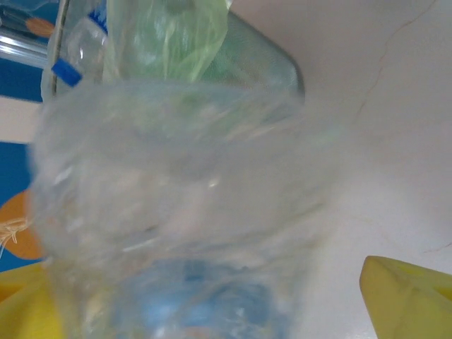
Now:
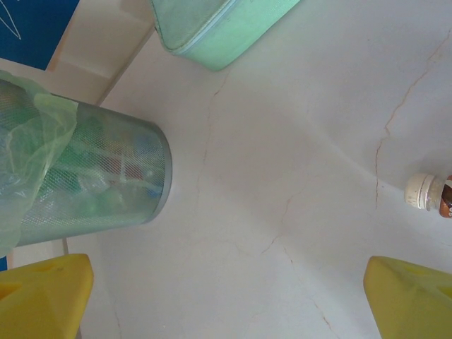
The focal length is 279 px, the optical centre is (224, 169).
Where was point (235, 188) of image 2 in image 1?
[402, 161]
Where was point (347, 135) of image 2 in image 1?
out of view
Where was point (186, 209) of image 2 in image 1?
[311, 168]
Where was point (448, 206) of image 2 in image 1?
out of view
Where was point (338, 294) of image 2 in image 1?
out of view
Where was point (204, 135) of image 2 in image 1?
[367, 81]
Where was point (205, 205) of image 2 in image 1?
[343, 170]
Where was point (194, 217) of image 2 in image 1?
[322, 180]
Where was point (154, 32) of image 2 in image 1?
out of view
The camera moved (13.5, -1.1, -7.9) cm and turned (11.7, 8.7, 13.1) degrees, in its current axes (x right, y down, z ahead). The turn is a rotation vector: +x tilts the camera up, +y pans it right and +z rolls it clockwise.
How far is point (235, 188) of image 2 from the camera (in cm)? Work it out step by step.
In image 1: (402, 161)
Lens distortion: small
Without the rotation = (402, 161) rotated by (-11.7, -8.7, -13.1) degrees = (348, 184)
Parallax in x = 348 - 235 = 113 px
Pixels from centre = 348 - 224 = 124 px
Depth = (focal length × move right - pixels from centre × move ahead) / parallax = (279 × 13.5 - 124 × (-7.9)) / 113 = (3766.5 - (-979.6)) / 113 = 4746.1 / 113 = 42.0 cm
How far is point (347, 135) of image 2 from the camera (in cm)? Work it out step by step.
In image 1: out of view, so can't triangulate
Depth by eye ≈ 31.5 cm
